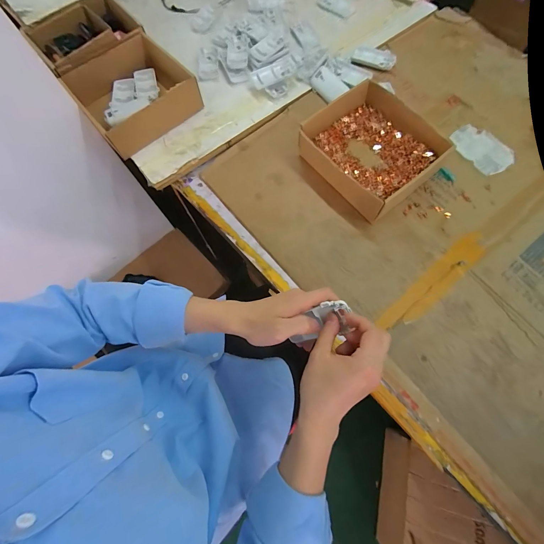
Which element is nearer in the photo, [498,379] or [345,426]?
[498,379]

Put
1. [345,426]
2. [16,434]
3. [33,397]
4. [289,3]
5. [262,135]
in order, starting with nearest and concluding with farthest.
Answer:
[16,434]
[33,397]
[262,135]
[289,3]
[345,426]

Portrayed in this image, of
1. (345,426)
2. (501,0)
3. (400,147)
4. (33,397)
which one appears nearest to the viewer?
(33,397)

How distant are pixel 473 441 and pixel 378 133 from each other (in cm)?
53.4

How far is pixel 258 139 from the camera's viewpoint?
58.6 cm

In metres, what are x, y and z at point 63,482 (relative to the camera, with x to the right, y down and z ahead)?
(-0.167, 0.167, 0.225)

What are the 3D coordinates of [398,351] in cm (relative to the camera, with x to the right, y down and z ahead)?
(19.2, 12.0, 42.9)

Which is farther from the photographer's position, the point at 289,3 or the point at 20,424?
the point at 289,3

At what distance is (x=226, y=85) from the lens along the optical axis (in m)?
0.616

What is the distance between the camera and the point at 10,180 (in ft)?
1.943

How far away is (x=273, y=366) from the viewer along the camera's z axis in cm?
52.1

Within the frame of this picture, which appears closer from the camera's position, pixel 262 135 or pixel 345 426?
pixel 262 135

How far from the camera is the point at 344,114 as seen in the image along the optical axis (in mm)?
546

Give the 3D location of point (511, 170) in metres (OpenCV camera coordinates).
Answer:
(0.441, -0.187, 0.521)

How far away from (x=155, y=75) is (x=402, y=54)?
1.810 feet

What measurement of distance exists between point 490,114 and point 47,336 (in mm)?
845

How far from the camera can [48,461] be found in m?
0.234

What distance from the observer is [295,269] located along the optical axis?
50.7 centimetres

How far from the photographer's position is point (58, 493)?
0.708ft

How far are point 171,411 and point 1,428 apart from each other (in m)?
0.226

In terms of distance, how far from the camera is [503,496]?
1.194 feet

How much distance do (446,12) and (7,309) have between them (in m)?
1.023

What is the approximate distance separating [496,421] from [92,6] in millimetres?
1104
